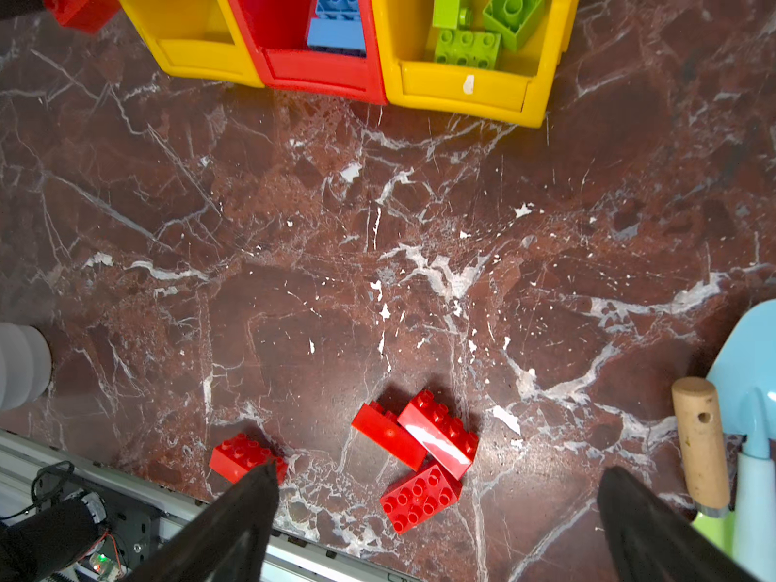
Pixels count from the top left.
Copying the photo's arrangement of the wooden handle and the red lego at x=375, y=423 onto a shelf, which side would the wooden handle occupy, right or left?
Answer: right
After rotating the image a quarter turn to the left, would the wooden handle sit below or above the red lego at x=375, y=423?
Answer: above
